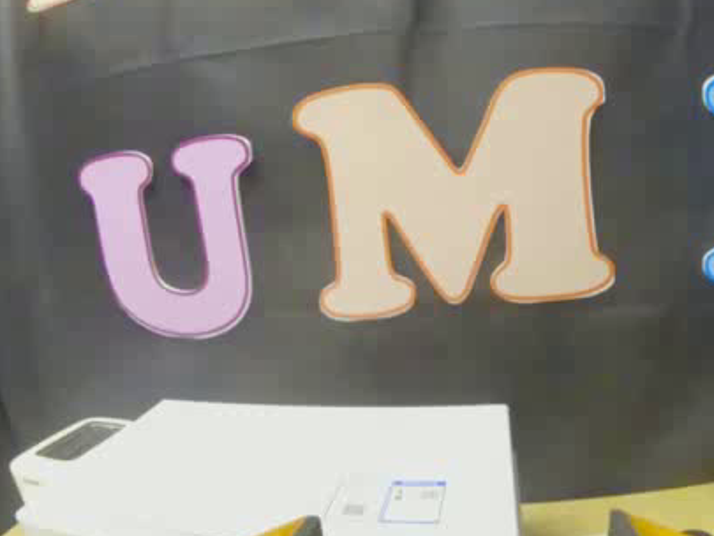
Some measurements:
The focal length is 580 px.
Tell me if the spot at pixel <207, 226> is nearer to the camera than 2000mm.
Yes

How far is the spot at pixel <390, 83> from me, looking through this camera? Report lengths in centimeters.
63.5cm

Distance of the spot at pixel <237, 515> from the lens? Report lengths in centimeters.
40.3cm

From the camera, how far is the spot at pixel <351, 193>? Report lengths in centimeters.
66.9cm

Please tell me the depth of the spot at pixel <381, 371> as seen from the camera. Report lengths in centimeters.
71.2cm

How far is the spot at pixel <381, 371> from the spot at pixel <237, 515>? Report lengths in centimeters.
34.4cm

